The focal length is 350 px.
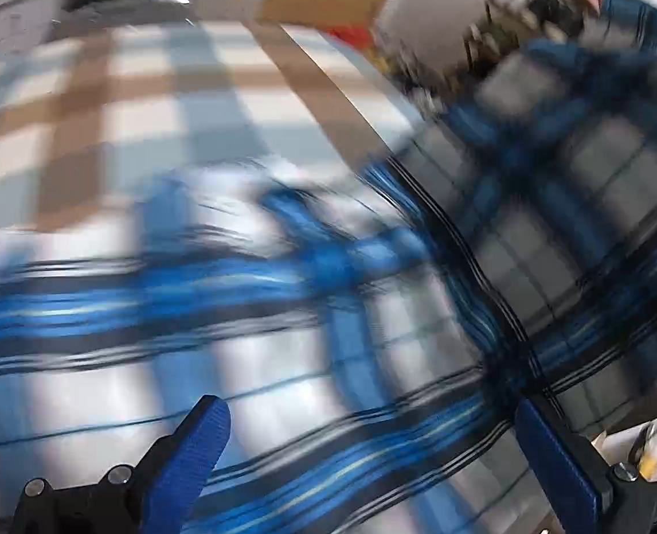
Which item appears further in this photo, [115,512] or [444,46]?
[444,46]

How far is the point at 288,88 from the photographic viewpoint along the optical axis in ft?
1.337

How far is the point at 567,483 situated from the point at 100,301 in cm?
23.9

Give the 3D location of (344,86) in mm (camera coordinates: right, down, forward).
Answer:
(16, -259, 464)

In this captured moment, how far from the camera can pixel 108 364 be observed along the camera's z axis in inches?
6.60

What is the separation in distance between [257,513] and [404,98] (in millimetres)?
560

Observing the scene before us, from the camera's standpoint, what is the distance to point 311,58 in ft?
1.636

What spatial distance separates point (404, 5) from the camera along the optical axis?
65.13 inches

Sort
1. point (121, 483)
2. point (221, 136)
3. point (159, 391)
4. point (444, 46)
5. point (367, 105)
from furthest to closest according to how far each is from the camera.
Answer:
point (444, 46) → point (367, 105) → point (221, 136) → point (159, 391) → point (121, 483)

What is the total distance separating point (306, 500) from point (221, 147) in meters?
0.286

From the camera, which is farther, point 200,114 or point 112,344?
point 200,114

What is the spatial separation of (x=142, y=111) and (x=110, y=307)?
0.223 metres

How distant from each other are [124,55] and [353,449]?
52.6 cm

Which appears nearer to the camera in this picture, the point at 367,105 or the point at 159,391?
the point at 159,391

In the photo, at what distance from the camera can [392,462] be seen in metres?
0.193

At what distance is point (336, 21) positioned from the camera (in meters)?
1.708

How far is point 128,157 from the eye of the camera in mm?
262

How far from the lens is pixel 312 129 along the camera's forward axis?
36.5 centimetres

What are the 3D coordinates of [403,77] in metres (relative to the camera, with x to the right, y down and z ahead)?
(0.323, -0.898, 1.473)

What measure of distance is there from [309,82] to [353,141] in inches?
5.54

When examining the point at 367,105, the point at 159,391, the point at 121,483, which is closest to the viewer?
the point at 121,483

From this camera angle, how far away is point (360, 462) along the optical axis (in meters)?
0.188

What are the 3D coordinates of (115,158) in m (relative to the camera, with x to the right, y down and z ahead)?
(-0.186, -0.097, 0.257)
